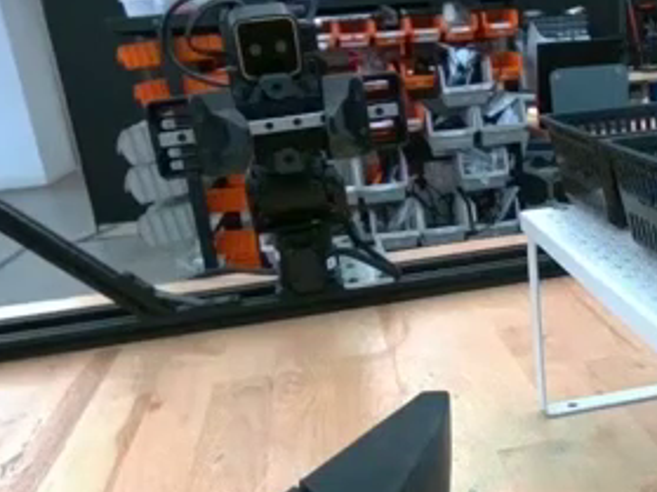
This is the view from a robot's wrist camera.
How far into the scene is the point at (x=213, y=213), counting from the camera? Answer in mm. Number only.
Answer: 2817
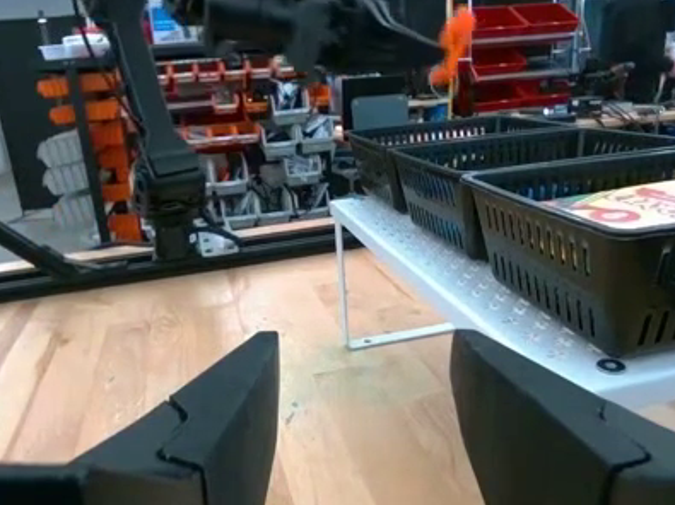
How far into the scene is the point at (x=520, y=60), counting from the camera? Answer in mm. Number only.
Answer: 4156
